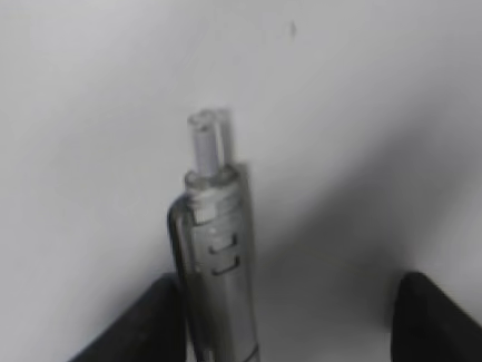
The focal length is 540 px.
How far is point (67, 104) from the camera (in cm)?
10.2
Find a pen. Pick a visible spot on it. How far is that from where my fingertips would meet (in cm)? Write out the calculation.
Where the fingertips would meet: at (291, 320), depth ~ 12.1 cm
Pen: at (223, 328), depth ~ 11.3 cm
Ahead = object depth - fingertip depth = 11.3 - 12.1 = -0.8 cm
Right of the fingertips ~ -1.4 cm
Down from the fingertips ~ 0.0 cm
Total distance = sqrt(ahead**2 + right**2 + down**2) = sqrt((-0.8)**2 + (-1.4)**2 + 0.0**2) = 1.6 cm
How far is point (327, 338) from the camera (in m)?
0.127
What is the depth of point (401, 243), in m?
0.115
